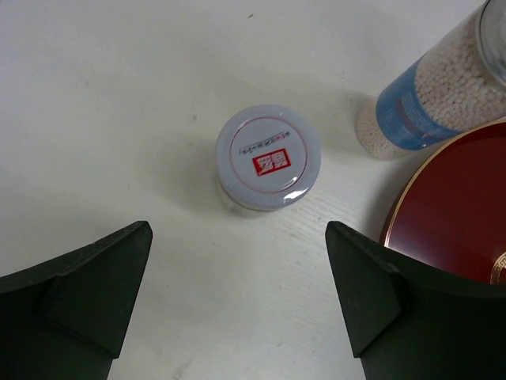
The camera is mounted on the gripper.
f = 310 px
### How far laterally do the gripper fingers have to travel to be aligned with the red plate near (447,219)?
That's 18.6 centimeters to the right.

### How far laterally do the gripper fingers have to travel to be aligned with the jar near (451,93)?
That's 12.0 centimeters to the right.

### How far past the fingertips, in the pointing direction, is the red plate?
7.6 centimeters more.

### Tell me the along-axis distance from the gripper's tips to the jar near (451,93).
It's 7.1 centimeters.

